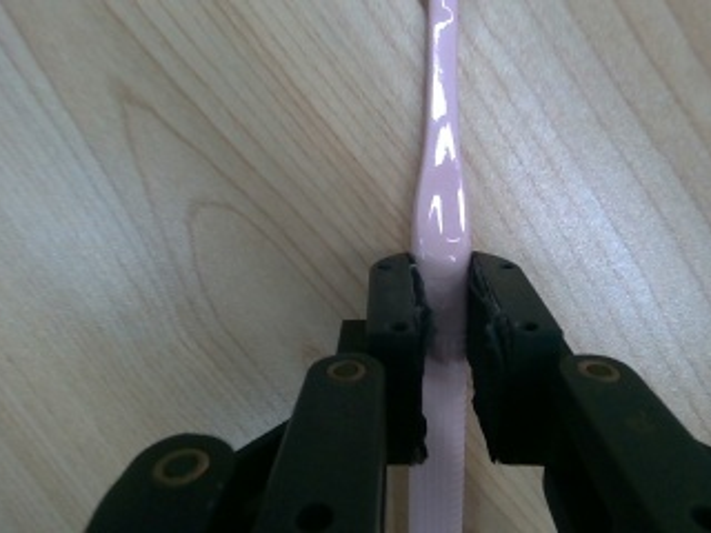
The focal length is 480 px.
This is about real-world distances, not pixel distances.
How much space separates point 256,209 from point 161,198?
2.2 centimetres

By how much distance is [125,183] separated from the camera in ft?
0.38

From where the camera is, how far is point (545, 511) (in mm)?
118

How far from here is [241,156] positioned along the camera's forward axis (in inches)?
4.45

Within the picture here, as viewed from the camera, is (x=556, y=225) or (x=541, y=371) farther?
(x=556, y=225)

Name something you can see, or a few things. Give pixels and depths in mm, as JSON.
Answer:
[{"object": "toothbrush", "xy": [441, 200], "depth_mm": 98}]

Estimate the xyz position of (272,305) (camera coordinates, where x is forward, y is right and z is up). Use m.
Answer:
(0.117, -0.019, -0.009)

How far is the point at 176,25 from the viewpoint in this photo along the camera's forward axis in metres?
0.11

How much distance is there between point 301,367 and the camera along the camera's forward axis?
0.389ft

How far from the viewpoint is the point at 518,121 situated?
10.5 cm

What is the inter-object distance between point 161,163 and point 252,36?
3.5cm

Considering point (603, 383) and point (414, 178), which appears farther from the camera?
point (414, 178)

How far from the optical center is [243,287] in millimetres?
117

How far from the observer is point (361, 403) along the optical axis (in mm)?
63

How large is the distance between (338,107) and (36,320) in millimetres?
89

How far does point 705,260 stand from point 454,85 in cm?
7.1

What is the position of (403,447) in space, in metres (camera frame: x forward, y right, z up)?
(0.074, 0.007, -0.028)
